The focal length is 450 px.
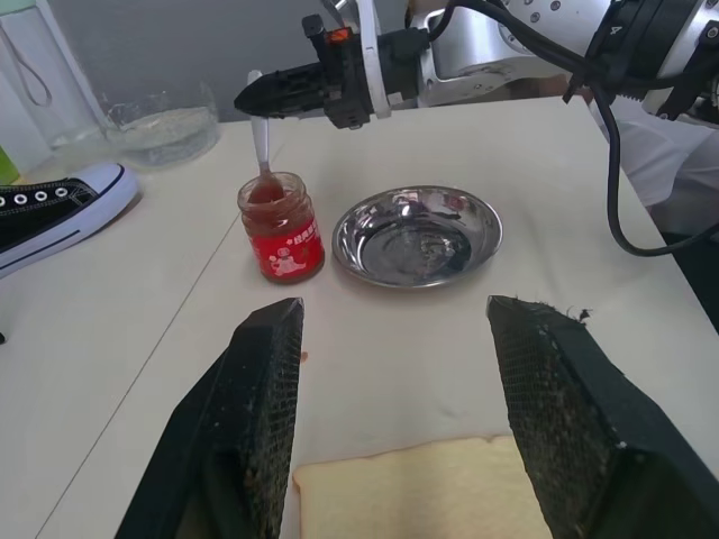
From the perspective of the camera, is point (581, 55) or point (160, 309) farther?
point (160, 309)

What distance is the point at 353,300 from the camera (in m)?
0.359

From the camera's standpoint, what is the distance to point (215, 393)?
0.066 m

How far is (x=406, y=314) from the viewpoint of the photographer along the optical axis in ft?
1.109

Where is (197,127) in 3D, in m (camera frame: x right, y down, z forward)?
(-0.233, -0.208, 0.618)

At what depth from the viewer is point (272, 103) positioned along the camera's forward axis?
32.8cm

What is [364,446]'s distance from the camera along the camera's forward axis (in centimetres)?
26.0

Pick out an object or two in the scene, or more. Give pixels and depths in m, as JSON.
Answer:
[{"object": "spoon", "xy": [261, 146], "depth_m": 0.355}]

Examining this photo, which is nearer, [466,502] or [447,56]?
[466,502]

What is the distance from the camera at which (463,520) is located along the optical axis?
0.213 metres

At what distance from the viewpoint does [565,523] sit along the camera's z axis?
0.068 metres

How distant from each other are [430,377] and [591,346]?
228mm

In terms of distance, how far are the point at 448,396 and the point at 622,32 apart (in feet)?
0.758

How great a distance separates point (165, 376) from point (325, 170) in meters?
0.308

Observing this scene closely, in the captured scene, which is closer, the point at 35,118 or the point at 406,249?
the point at 406,249

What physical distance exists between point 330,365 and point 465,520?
134 mm

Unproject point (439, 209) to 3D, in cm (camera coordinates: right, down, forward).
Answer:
(7.1, -6.1, 41.1)

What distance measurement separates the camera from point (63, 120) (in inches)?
23.13
